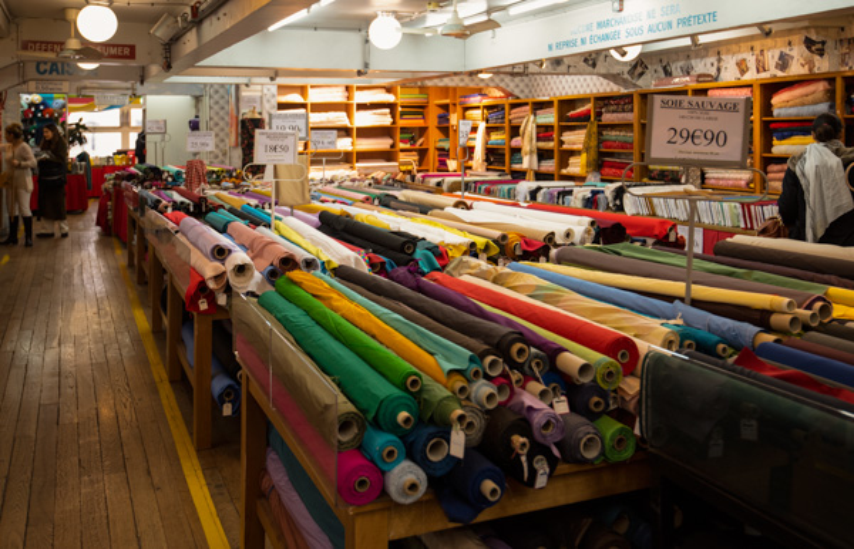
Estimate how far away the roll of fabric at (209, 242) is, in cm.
441.0
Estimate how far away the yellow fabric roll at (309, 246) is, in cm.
435.0
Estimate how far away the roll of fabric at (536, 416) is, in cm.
201.8
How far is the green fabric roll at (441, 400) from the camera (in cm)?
193.2
